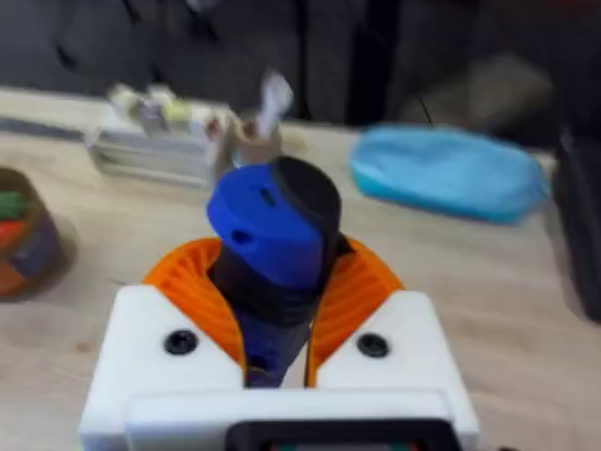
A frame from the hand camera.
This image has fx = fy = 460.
Estimate how far from the lens point (493, 75) is.
=> 1.96 m from the camera.
What distance is point (594, 222) from the camera at?
=> Approximately 0.54 m.
Depth to point (23, 404), please.
=> Roughly 0.45 m.
At what distance from the camera does point (26, 35) appear?
=> About 2.49 m from the camera.
Is point (594, 97) nearer to the camera than point (41, 186), or the other way round?
=> Point (41, 186) is in front.
From where this photo was taken, how far away is point (460, 110)?
=> It's roughly 1.83 m from the lens.
what's the real distance point (594, 97) to point (594, 222)
=> Around 1.87 m.
